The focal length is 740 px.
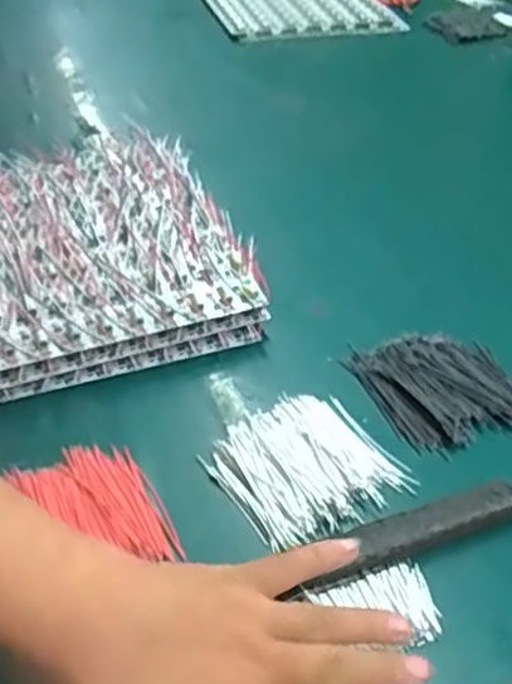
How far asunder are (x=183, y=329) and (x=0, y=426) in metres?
0.143

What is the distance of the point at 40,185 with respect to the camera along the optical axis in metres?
0.659

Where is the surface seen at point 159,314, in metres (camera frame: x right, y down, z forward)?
(-0.070, -0.018, 0.546)

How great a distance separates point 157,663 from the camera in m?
0.303

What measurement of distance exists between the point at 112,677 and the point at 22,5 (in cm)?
111.0

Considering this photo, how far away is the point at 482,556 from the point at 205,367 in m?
0.238

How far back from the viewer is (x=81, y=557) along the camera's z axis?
313mm

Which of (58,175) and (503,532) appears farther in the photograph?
(58,175)

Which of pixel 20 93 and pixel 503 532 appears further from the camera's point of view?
pixel 20 93

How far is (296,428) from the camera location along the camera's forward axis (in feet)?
1.583

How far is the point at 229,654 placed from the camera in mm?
319

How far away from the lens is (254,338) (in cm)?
57.4

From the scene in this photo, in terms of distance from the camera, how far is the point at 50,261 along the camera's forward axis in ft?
1.903

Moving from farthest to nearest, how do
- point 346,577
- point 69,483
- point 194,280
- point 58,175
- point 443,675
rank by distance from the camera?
1. point 58,175
2. point 194,280
3. point 69,483
4. point 346,577
5. point 443,675

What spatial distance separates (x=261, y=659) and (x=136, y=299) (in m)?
0.301

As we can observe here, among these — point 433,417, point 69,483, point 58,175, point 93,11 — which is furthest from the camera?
point 93,11

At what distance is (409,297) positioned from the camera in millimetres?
625

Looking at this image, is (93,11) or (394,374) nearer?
(394,374)

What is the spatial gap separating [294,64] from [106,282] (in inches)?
22.40

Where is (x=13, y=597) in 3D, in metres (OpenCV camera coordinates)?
(-0.100, 0.106, 0.301)

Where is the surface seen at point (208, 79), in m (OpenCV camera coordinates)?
(-0.058, -0.318, 0.970)

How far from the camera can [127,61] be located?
0.992 metres

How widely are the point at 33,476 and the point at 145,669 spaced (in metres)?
0.179
